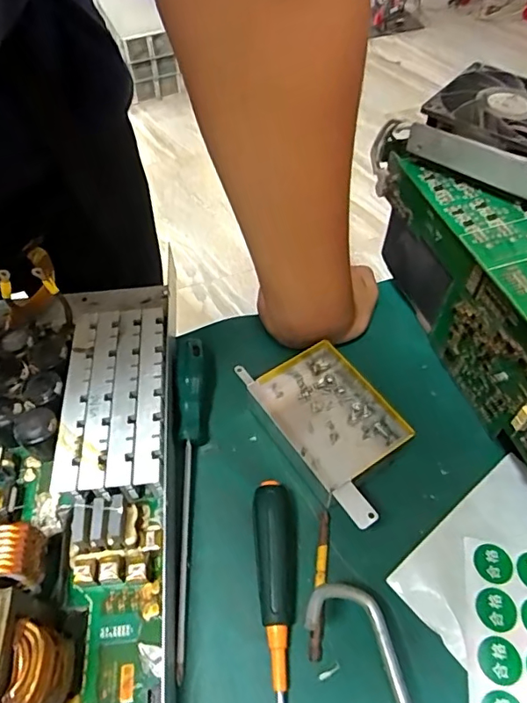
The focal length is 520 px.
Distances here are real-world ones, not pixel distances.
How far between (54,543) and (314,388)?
8.47 inches

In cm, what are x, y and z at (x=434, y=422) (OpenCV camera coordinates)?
(13.1, 5.4, 39.6)

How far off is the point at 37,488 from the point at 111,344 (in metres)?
0.116

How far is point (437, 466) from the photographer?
37.3cm

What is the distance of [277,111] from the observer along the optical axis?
247 mm

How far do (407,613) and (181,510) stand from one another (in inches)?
6.25

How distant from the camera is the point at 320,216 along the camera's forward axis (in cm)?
30.7

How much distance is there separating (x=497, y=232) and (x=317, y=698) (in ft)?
1.019

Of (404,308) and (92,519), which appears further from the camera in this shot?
(404,308)

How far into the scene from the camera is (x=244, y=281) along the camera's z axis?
1.494m

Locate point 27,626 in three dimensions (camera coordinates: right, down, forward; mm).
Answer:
(-122, 142, 266)

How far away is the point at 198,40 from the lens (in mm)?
228

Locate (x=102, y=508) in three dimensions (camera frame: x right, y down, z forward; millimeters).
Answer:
(-102, 99, 327)

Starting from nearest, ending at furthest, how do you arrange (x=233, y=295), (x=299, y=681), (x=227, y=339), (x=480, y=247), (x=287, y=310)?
(x=299, y=681) < (x=480, y=247) < (x=287, y=310) < (x=227, y=339) < (x=233, y=295)

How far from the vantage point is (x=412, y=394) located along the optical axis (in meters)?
0.415

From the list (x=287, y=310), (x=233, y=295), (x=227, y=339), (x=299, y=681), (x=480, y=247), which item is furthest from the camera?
(x=233, y=295)

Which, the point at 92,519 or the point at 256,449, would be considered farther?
the point at 256,449

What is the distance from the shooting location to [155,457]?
0.346 m

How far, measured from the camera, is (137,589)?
1.071 feet

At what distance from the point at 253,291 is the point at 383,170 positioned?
1.054 meters

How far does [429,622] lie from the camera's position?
1.037 feet

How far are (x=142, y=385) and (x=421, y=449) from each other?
21.0 centimetres

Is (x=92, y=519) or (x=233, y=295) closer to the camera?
(x=92, y=519)
